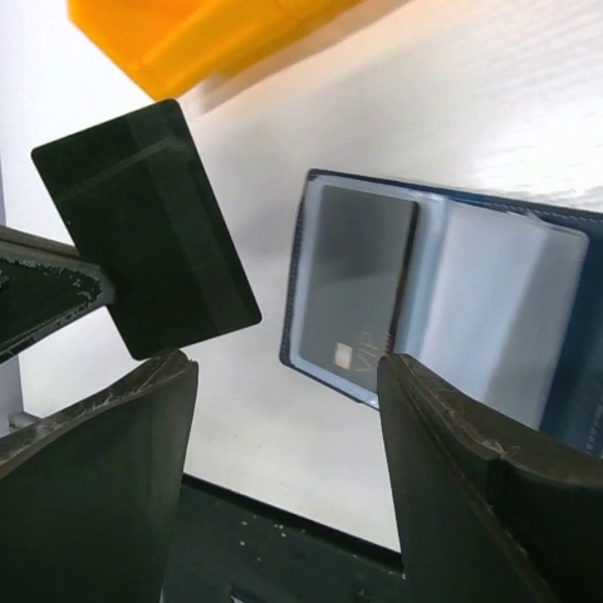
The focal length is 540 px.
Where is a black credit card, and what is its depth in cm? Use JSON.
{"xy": [366, 222], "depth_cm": 24.2}
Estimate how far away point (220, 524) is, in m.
0.357
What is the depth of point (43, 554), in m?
0.062
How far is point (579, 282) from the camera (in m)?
0.181
